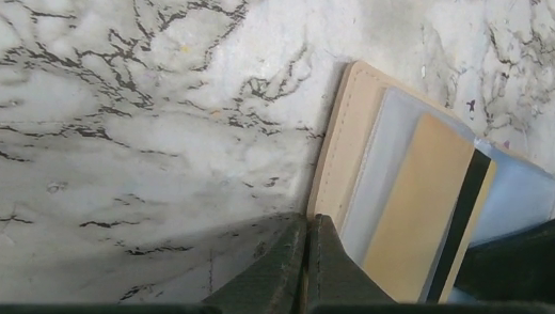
distance camera pixel (157, 160)
Measure in meters.
Answer: 0.124
Need depth of pixel (105, 26) from the camera. Measure in meters.
Answer: 0.113
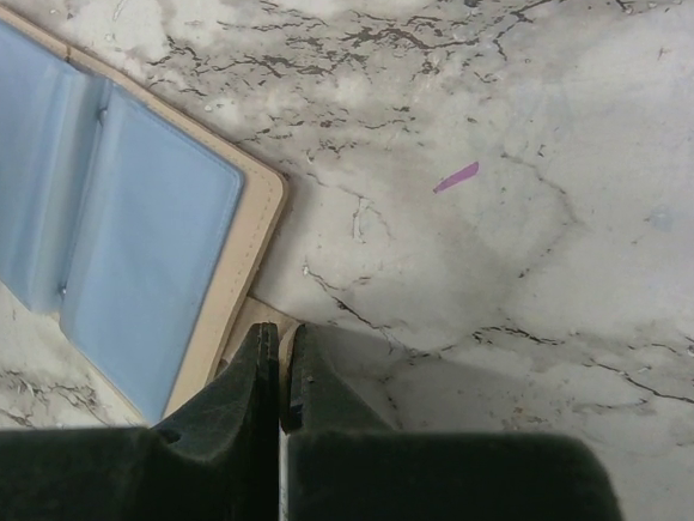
distance camera pixel (606, 465)
Measure in meters.
Answer: 0.121
Need depth of pixel (46, 236) from the camera. Measure in meters.
Answer: 0.186
